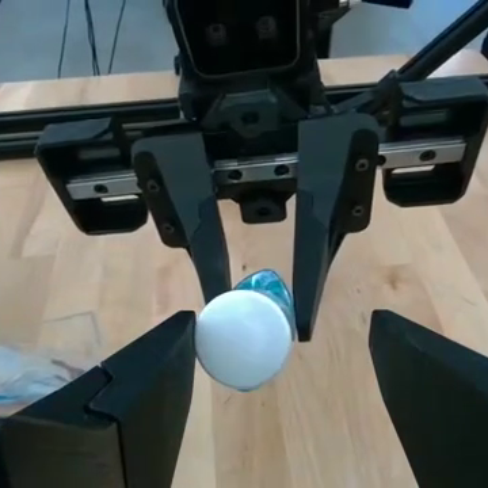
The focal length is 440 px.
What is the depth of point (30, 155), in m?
0.505
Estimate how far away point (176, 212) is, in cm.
16.0
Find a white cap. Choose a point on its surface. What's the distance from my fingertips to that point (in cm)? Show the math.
Where the fingertips would meet: at (281, 325), depth ≈ 11.0 cm
White cap: at (244, 326), depth ≈ 9.8 cm
Forward = object depth − fingertip depth = 9.8 − 11.0 = -1.2 cm
Right of the fingertips ≈ -0.9 cm
Down from the fingertips ≈ -0.2 cm
Total distance = √(forward² + right² + down²) = √((-1.2)² + (-0.9)² + (-0.2)²) = 1.5 cm
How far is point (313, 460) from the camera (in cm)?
28.9
